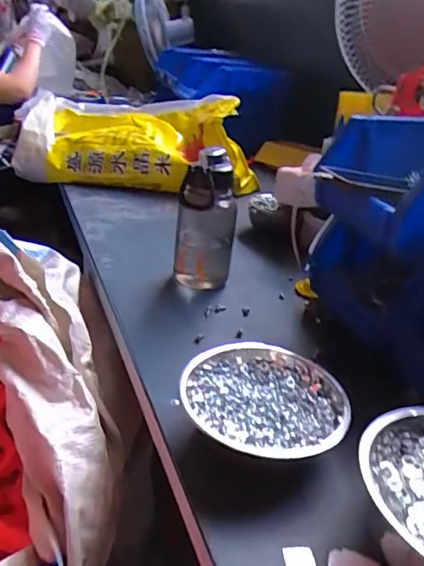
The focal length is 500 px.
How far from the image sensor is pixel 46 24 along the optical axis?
1483mm

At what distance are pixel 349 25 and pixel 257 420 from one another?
2.924 ft

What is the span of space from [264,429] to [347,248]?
394 mm

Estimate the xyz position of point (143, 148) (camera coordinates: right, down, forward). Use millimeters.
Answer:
(-168, -328, 1235)

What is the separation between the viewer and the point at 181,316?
0.759 m

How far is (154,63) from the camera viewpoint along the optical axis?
188.4cm

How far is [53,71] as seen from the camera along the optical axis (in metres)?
1.759

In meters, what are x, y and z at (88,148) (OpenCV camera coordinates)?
(-0.303, -0.329, 1.241)

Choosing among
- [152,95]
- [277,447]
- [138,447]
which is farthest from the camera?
[152,95]

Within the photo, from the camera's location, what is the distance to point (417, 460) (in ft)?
1.455

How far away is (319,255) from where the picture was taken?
852 millimetres

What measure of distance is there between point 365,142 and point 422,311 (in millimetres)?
267

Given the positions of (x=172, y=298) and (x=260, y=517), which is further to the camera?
(x=172, y=298)

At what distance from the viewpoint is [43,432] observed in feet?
1.838

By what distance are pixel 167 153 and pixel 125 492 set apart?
83.0 cm

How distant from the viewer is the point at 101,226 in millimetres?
1028

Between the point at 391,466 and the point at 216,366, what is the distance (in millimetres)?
210

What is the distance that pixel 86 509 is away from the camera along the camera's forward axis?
0.549m

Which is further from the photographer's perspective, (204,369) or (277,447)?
(204,369)

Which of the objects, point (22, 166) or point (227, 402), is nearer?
point (227, 402)

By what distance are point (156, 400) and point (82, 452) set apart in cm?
10.4

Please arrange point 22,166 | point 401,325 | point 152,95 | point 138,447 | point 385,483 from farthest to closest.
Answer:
point 152,95, point 22,166, point 138,447, point 401,325, point 385,483

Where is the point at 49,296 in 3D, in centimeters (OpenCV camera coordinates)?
(-22.6, 1.9, 70.3)
